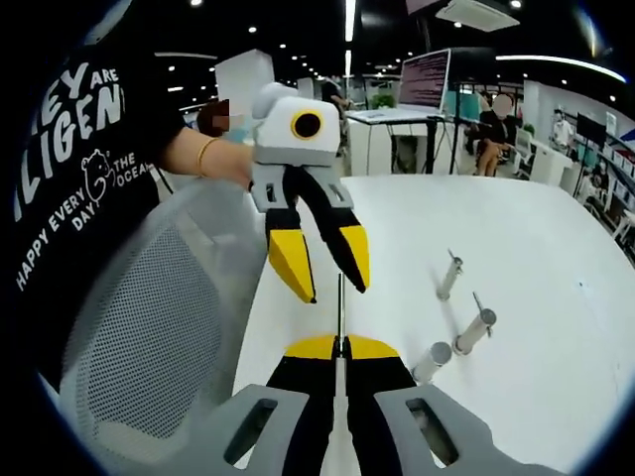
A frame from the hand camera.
Range to point 212,184? (Unit: inches)
11.6 inches
Give me the range from the camera to point 238,72. (Unit: inches)
111.2 inches
Depth to point 497,278, please. (Unit: inches)
9.4 inches
Please verify whether the lens is less than 5 inches from point 491,276.
Nope
So how far is point 238,72 from point 455,218? (Unit: inches)
181.1 inches
